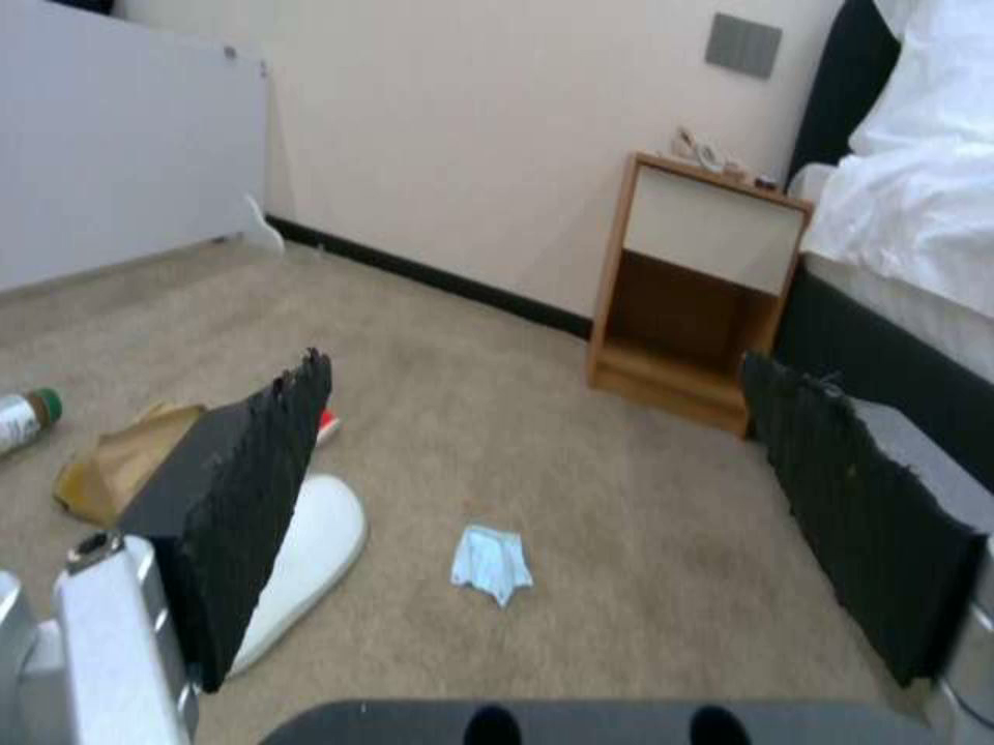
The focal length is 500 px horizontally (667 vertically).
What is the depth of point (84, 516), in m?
0.604
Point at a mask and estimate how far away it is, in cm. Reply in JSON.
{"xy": [490, 560], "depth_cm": 70.5}
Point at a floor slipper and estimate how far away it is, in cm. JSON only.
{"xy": [305, 563], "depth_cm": 59.7}
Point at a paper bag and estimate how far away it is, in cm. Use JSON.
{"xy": [120, 467], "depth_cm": 61.1}
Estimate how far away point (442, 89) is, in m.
1.477
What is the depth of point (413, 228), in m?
1.590
